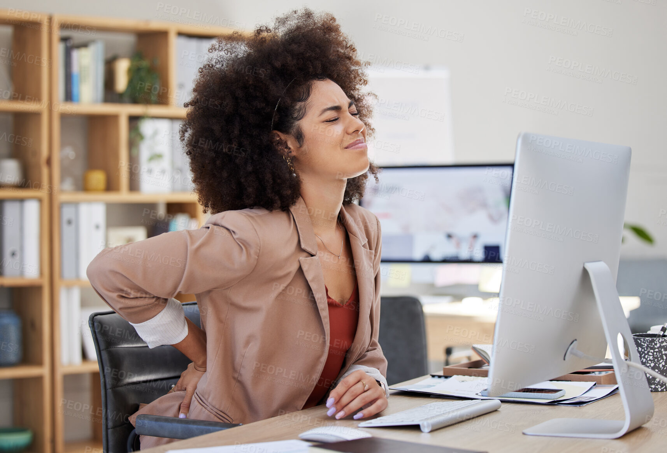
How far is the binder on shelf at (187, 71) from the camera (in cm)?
327.0
